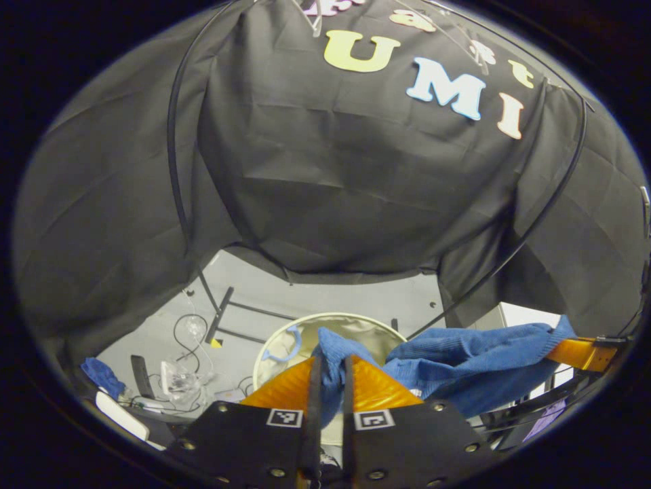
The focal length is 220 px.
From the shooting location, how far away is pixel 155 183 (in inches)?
25.40

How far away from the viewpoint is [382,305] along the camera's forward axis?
1092 mm

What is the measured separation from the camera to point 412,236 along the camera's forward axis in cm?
107.2

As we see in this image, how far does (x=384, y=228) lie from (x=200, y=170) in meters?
0.946

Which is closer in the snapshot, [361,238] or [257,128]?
[257,128]

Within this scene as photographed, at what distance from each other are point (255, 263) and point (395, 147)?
94.4cm

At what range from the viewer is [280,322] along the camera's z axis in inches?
35.63

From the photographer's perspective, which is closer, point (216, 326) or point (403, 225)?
point (216, 326)

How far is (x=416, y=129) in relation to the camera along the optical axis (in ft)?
2.345

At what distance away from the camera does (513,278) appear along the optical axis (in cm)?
84.3

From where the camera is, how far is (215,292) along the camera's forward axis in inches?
36.69

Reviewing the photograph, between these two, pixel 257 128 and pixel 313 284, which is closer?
pixel 257 128

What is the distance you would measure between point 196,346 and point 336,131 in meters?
1.165

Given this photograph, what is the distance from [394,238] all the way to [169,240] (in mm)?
1123

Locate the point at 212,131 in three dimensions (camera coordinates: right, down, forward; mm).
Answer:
(-493, -559, 726)

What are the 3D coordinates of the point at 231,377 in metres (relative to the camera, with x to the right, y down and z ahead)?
(-0.379, 0.597, 0.649)

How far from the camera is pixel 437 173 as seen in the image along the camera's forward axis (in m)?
0.830

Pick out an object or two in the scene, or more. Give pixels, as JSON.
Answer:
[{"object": "round laundry hamper", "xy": [363, 326]}, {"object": "blue garment", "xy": [471, 356]}]
